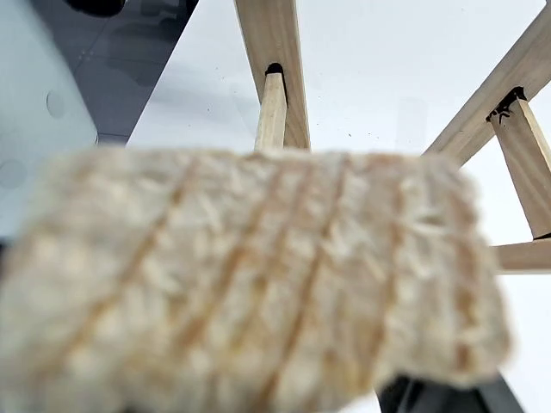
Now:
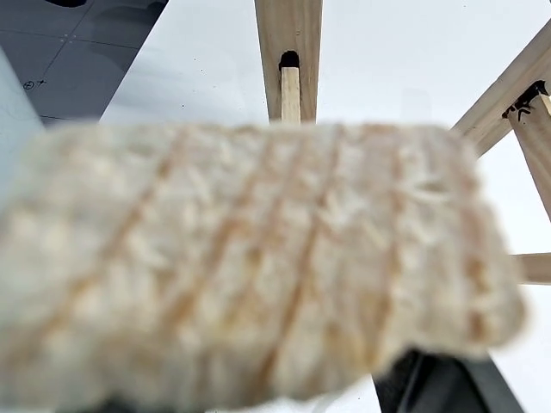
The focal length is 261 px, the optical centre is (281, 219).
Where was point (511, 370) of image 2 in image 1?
hidden
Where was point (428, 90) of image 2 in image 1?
[420, 101]
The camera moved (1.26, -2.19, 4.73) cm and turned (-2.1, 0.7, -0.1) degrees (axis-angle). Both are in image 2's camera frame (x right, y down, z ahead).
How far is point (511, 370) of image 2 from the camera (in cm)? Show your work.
In image 1: hidden, so can't triangulate
Estimated depth: about 21.5 cm
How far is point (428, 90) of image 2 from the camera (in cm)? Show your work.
In image 1: (420, 101)
Lens distortion: small
Without the rotation = (420, 101) rotated by (2.1, -0.7, 0.1) degrees = (419, 90)
Parallax in x = 419 - 428 = -9 px, too small to triangulate
Estimated depth: about 34.2 cm
